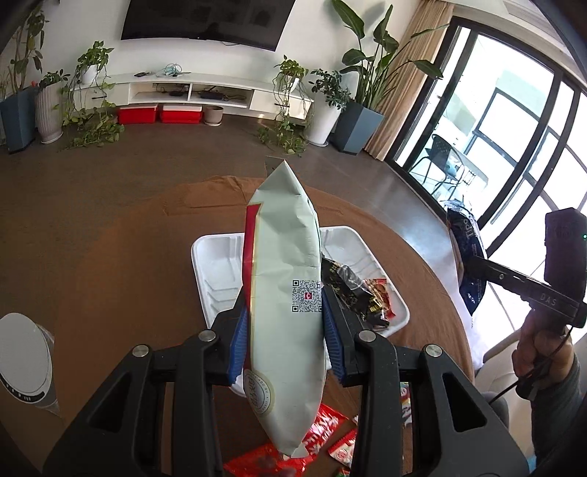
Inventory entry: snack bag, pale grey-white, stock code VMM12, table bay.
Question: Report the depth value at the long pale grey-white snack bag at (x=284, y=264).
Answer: The camera is 11.2 centimeters from the long pale grey-white snack bag at (x=284, y=264).

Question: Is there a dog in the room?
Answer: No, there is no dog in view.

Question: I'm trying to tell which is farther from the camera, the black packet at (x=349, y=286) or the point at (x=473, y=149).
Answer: Farther: the point at (x=473, y=149)

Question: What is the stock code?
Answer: VMM12

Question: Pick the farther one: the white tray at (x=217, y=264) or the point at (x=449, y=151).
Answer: The point at (x=449, y=151) is farther.

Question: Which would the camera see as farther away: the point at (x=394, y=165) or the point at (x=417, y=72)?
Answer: The point at (x=394, y=165) is deeper.

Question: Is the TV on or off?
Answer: Off, dark screen

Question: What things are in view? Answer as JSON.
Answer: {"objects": ["pale snack bag", "white tray", "dark packet", "red packets", "brown table", "potted plants", "wall-mounted screen", "white TV stand", "red boxes", "curtain", "large windows", "chair", "black grippers", "person's hand"]}

